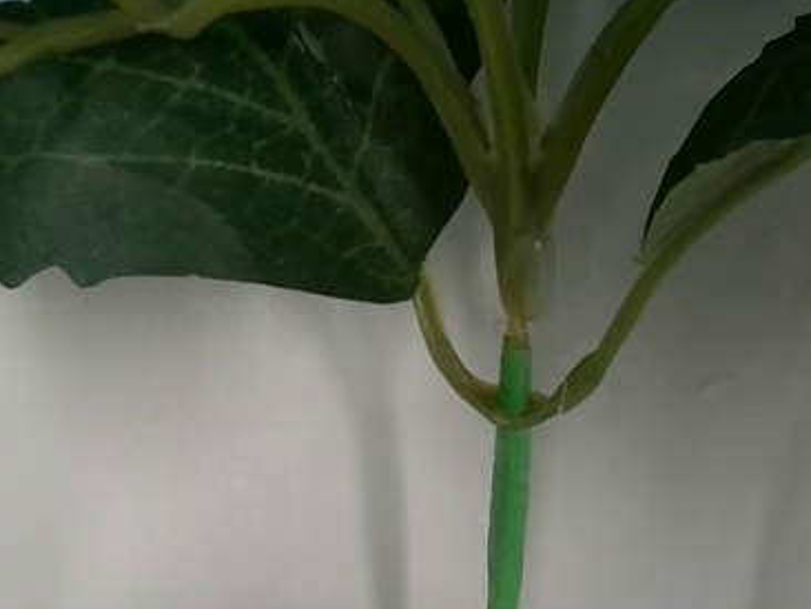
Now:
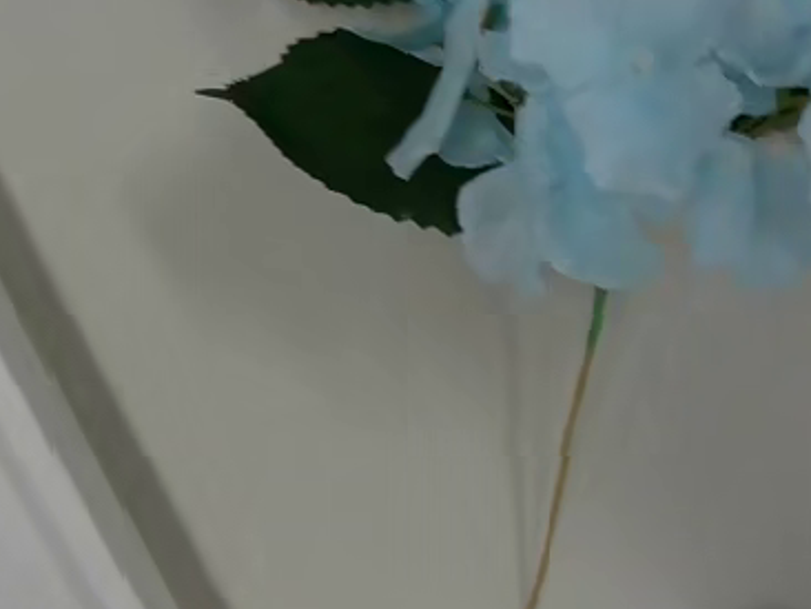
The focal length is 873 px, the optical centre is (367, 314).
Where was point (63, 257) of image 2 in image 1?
out of view
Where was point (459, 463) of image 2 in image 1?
out of view
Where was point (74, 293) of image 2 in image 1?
out of view
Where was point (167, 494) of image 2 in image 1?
out of view
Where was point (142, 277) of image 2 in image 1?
out of view
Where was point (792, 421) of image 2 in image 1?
out of view
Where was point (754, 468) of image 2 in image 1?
out of view
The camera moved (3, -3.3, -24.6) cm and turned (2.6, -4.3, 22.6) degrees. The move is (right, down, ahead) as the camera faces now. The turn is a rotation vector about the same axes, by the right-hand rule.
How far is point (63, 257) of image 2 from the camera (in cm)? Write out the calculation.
Match in image 1: out of view, so can't triangulate
Depth ≈ 33.0 cm
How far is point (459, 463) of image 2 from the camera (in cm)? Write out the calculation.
Match in image 1: out of view, so can't triangulate
Depth ≈ 35.7 cm
